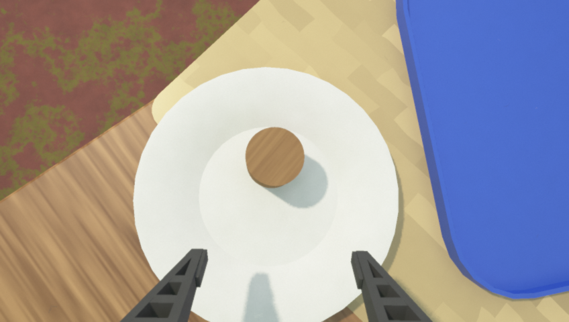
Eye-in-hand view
How far must the end effector travel sideways and vertically to aim directly at point (548, 66)? Roughly is fine.
=> 17 cm right, then 6 cm up.
What's the approach distance from the fingertips to the plate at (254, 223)? Roughly is fine.
=> About 5 cm.
Give the horizontal offset in the image from the fingertips to point (443, 135). Roughly is fine.
=> 10 cm right.
What's the horizontal offset of point (533, 255) from the tool tip in this view? Roughly is fine.
=> 15 cm right.
